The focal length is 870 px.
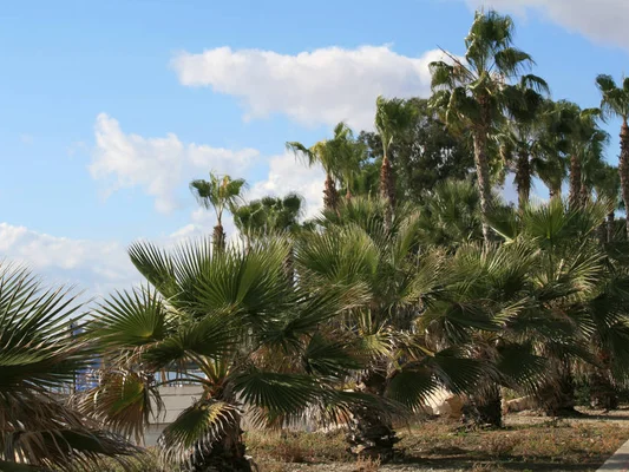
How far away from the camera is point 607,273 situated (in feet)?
57.9

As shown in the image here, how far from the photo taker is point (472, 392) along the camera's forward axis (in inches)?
500

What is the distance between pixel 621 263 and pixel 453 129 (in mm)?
8326

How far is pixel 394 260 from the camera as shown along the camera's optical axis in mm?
13957

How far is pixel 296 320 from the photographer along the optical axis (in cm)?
1031

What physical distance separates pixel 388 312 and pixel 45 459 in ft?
24.5

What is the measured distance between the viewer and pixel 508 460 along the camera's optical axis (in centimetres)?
1358

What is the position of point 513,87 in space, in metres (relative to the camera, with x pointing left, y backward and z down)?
(-5.76, -25.09, -4.28)

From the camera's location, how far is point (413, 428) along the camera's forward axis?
18.2 meters

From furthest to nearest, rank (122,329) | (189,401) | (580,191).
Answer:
(580,191)
(189,401)
(122,329)

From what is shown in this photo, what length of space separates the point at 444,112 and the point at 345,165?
1251cm

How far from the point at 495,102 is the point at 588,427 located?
1051 cm

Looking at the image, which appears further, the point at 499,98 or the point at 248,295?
the point at 499,98

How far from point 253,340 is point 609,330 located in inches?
351

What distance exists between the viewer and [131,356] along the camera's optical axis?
372 inches

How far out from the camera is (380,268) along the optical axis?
13.6 m

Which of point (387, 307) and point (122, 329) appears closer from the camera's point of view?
point (122, 329)

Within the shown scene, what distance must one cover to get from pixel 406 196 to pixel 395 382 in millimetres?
39764

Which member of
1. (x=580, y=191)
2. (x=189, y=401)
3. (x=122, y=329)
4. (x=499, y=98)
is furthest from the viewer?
(x=580, y=191)

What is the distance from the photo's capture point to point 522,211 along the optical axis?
1852 centimetres

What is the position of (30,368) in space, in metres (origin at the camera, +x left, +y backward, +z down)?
(2.14, -6.49, 1.00)

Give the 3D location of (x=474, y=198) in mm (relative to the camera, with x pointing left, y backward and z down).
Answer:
(-5391, -29174, -1249)

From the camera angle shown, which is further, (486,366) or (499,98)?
(499,98)
